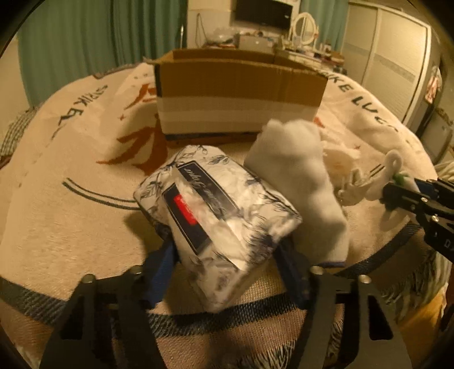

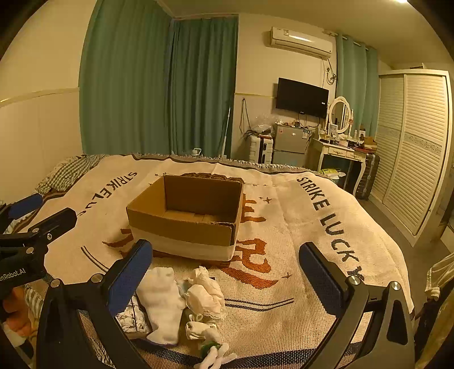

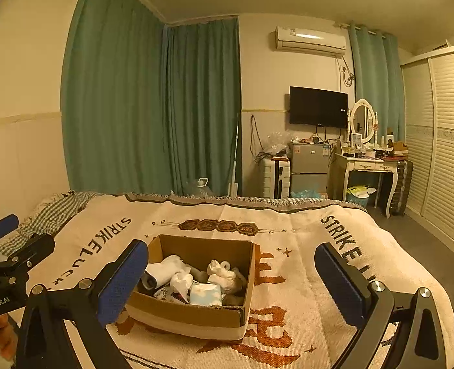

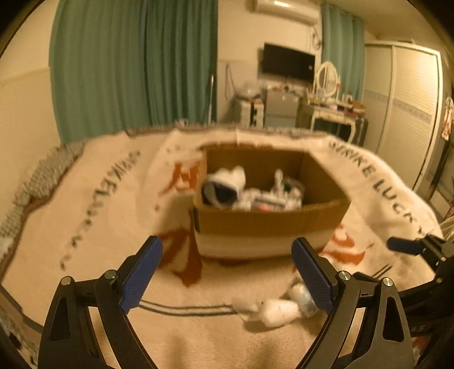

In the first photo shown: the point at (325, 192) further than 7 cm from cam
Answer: Yes
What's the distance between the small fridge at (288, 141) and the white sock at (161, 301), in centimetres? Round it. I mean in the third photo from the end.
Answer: 200 cm
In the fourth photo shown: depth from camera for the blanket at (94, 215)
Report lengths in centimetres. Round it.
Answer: Maybe 27 cm.
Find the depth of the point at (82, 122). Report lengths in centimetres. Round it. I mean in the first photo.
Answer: Looks like 24 cm.
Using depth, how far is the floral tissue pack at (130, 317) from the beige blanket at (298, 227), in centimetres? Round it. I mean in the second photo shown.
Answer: It's about 41 cm.
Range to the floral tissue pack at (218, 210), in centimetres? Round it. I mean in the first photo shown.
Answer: Close to 10 cm.
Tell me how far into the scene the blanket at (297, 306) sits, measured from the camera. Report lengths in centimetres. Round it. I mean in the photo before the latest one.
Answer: Roughly 32 cm from the viewpoint.
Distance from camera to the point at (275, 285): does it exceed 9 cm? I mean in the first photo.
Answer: Yes
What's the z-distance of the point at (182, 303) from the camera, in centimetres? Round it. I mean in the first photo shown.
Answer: The camera is 11 cm from the point at (182, 303).
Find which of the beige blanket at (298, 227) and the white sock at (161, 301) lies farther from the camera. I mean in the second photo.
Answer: The beige blanket sits farther back.
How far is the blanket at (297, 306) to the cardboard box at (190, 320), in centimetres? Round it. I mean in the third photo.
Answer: About 21 cm apart.
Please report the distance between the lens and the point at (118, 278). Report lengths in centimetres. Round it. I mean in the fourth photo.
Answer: Somewhere near 7 cm.
